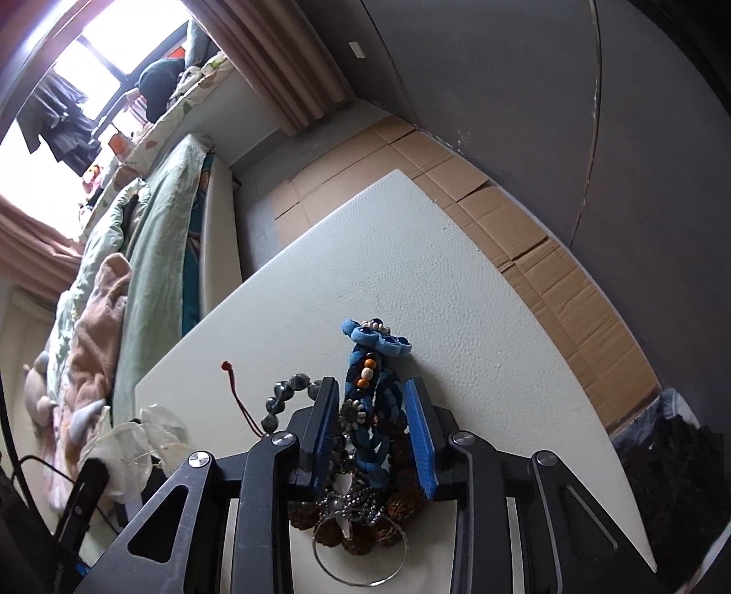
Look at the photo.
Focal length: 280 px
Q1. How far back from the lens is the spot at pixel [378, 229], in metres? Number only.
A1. 0.201

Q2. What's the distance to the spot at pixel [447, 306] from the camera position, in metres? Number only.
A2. 0.157

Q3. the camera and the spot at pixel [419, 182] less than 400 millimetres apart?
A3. No

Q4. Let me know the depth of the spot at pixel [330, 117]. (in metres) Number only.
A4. 1.243

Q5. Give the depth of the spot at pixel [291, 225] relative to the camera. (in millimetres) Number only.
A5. 980

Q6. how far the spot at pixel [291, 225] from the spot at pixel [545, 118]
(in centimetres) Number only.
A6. 88.1

